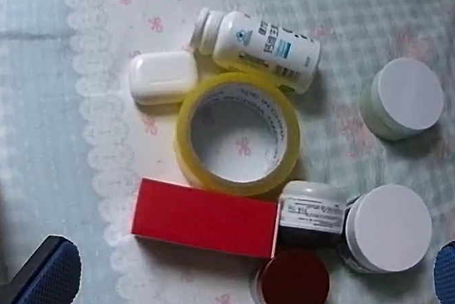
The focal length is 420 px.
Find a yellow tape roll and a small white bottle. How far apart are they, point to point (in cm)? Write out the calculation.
Yellow tape roll: at (238, 131), depth ≈ 35.5 cm
Small white bottle: at (242, 41), depth ≈ 33.2 cm
Gap in the image plane ≈ 7.2 cm
Depth gap = 35.5 − 33.2 = 2.3 cm
Distance = √(gap in the image plane² + depth gap²) = √(7.2² + 2.3²) = 7.6 cm
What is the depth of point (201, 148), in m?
0.343
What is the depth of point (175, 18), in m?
0.368
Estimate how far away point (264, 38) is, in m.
0.334
